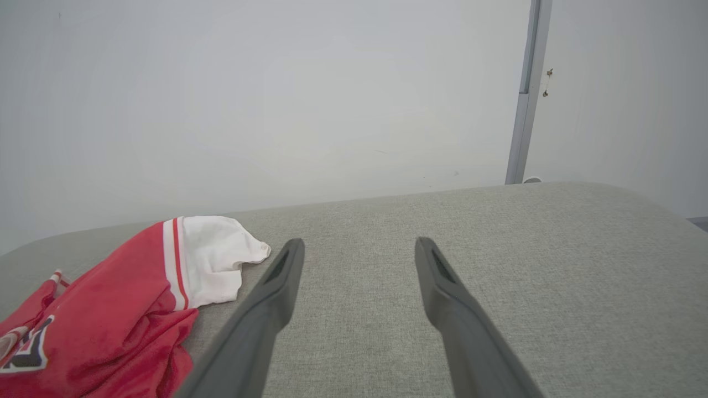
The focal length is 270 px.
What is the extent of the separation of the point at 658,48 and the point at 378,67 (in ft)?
1.869

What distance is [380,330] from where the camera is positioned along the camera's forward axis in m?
0.216

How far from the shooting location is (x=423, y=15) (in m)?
0.444

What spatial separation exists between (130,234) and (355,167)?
0.398 meters

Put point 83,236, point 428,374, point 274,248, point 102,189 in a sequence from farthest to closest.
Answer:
point 102,189
point 83,236
point 274,248
point 428,374

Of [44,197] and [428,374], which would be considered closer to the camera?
[428,374]

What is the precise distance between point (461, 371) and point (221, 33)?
0.550 m

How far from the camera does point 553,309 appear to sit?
21.3 cm

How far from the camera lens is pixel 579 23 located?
49.6 centimetres

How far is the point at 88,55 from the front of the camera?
0.456 meters

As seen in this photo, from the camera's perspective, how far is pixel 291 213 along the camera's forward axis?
1.326ft

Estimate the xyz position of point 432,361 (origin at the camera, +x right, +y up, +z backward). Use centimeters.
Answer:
(5.6, -11.5, -19.1)

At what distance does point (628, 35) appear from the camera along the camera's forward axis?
50.5cm

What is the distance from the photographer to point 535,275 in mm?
244

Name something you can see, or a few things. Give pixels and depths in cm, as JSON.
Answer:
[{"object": "plain pale wall", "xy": [332, 83], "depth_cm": 48.9}]

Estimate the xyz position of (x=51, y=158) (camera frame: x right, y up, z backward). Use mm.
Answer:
(-627, 80, -548)

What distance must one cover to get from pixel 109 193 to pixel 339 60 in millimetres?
566

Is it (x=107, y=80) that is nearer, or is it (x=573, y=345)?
(x=573, y=345)
